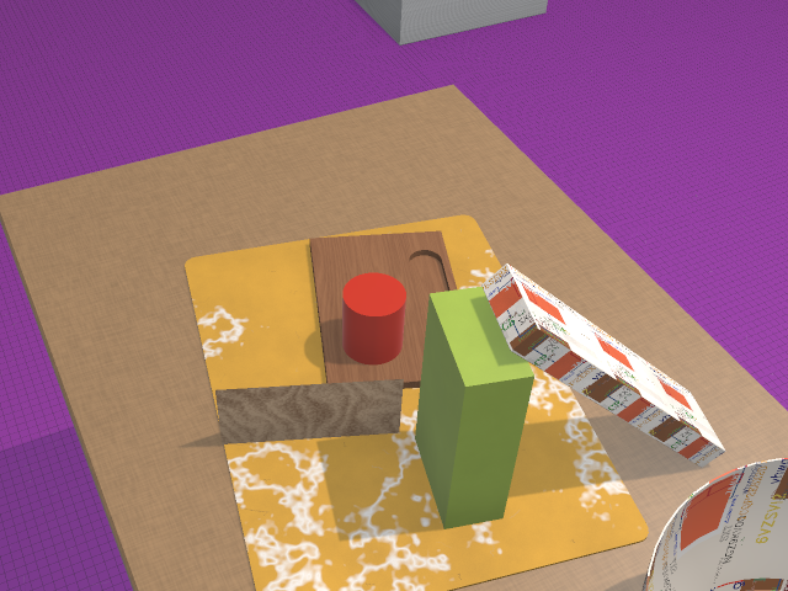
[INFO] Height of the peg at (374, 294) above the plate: 5 cm
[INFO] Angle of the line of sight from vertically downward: 46 degrees
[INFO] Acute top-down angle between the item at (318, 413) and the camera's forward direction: 81 degrees
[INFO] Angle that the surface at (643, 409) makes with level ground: 90 degrees
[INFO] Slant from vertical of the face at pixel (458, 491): 0 degrees
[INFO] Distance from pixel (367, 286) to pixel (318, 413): 11 cm
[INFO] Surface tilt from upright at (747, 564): 19 degrees
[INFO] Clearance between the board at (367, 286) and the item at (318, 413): 3 cm
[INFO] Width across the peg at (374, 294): 5 cm
